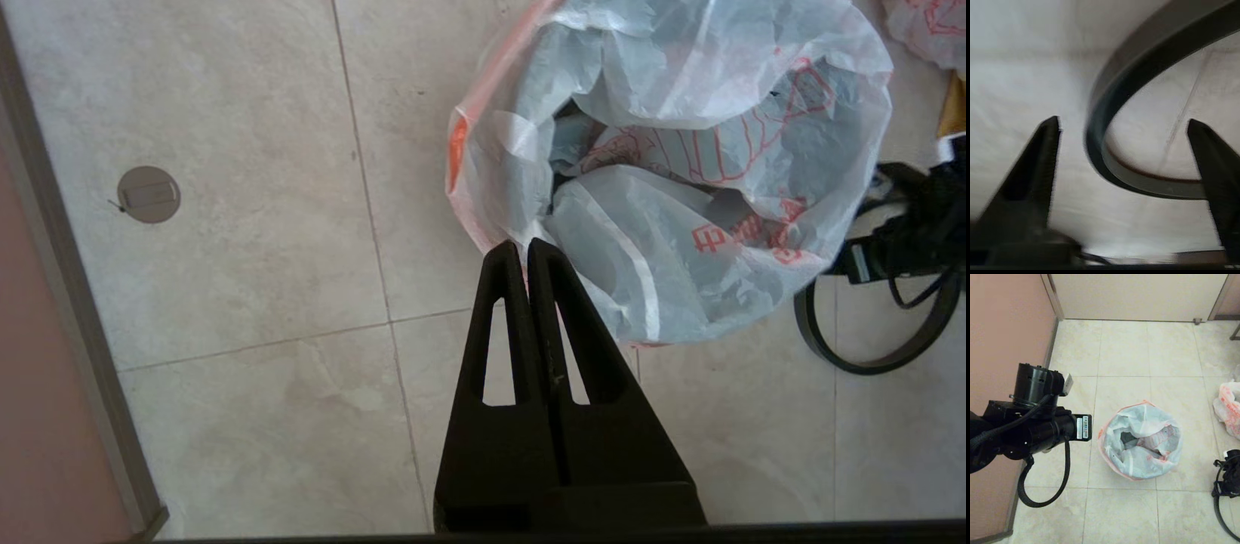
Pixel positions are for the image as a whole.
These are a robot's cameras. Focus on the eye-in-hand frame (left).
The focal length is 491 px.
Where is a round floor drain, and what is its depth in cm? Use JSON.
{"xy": [148, 194], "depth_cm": 51.6}
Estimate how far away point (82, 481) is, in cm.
48.5
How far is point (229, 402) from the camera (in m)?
0.570
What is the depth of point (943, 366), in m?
0.735
